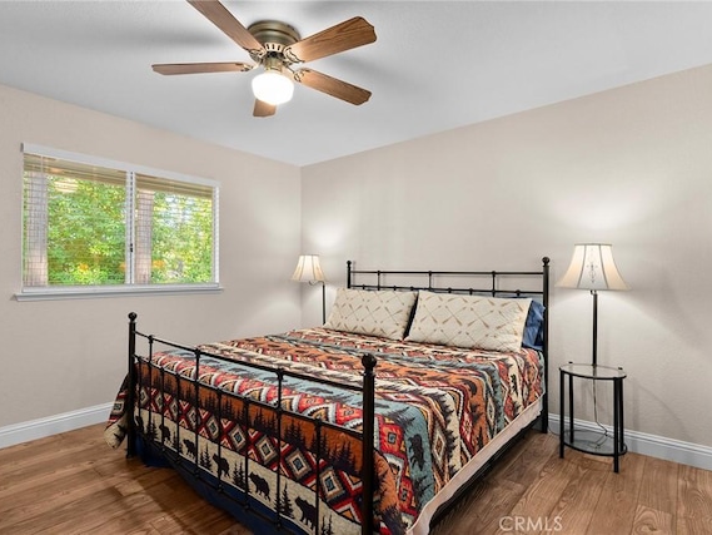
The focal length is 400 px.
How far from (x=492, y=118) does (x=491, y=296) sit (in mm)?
1518

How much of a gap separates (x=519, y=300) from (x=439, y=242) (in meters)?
1.03

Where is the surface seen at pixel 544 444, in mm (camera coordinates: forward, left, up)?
(2859, -1345, -1255)

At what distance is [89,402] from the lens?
3237mm

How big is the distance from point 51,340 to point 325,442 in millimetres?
2672

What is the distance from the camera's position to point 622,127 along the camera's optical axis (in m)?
2.84

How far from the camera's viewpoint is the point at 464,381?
6.72 feet

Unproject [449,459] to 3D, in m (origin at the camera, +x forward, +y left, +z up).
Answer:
(1.76, -0.41, -0.84)

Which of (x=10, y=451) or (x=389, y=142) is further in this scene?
(x=389, y=142)

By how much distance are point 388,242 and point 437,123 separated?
124 cm

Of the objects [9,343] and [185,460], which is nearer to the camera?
[185,460]

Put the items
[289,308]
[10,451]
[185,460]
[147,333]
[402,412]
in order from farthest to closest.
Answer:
[289,308], [147,333], [10,451], [185,460], [402,412]

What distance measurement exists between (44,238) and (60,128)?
33.9 inches

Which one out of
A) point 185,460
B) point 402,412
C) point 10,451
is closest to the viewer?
point 402,412

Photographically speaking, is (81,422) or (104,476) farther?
(81,422)

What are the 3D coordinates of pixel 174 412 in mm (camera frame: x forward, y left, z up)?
(2242, 1015, -813)

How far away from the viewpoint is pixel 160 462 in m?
2.49

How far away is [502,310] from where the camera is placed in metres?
2.91

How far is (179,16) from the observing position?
206cm

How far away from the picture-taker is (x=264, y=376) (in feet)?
6.69

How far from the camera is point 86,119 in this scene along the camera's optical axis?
322 cm

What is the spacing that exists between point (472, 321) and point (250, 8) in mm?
2372

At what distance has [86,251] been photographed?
3.27 metres
